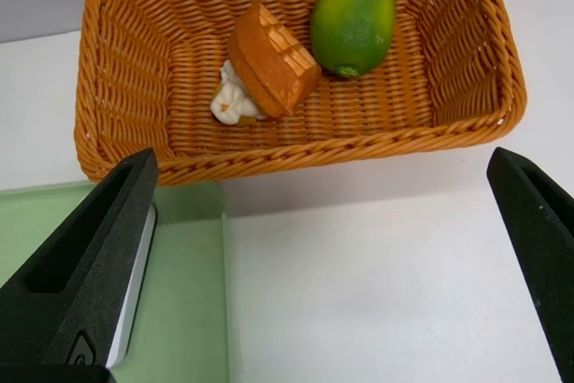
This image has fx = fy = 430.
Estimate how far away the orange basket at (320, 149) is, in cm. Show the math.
True span: about 29.5 cm
Opposite edges: (78, 73), (509, 24)
Span in pixels = sqrt((509 - 78)^2 + (73 - 24)^2) = 434 px
Distance from the camera = focal length * true span / span in pixels = 430 * 29.5 / 434 = 29.2 cm
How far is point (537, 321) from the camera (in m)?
0.304
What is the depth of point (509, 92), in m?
0.263
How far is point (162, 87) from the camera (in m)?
0.374
